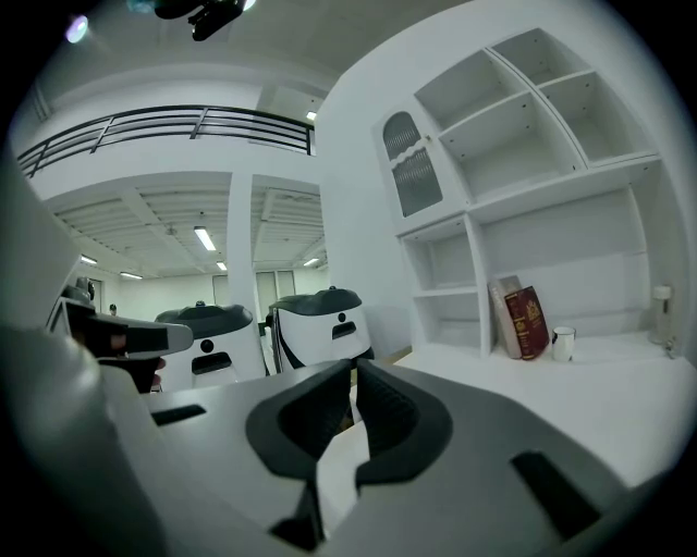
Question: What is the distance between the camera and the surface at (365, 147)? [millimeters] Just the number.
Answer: 1140

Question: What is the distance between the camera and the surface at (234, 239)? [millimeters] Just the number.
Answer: 1282

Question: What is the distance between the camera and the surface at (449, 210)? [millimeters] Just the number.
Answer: 481

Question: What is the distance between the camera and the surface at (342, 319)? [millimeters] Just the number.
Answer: 915

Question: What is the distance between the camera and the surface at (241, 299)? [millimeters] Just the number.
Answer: 1253

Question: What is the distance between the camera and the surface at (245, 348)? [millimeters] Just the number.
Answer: 645

